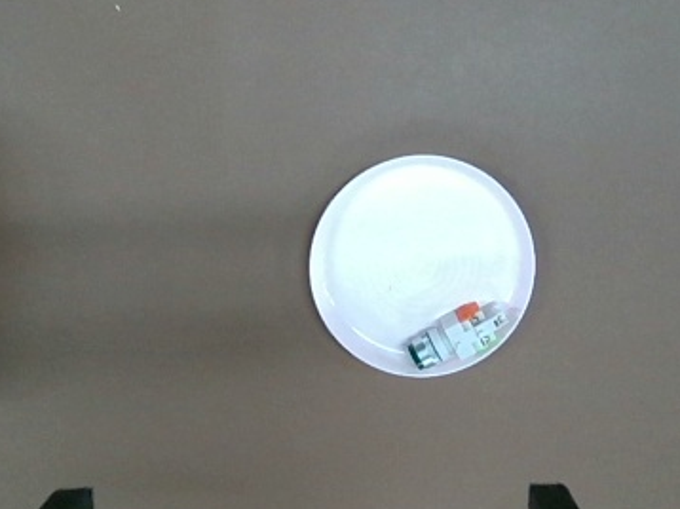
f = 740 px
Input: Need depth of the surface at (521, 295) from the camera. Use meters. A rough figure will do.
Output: 0.61 m
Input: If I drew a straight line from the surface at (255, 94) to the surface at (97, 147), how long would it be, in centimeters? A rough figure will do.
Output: 14 cm
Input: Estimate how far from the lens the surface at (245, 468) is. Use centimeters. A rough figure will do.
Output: 65 cm
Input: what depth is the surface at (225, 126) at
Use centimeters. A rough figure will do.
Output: 60 cm
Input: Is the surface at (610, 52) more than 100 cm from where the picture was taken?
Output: nope
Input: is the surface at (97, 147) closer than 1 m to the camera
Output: yep
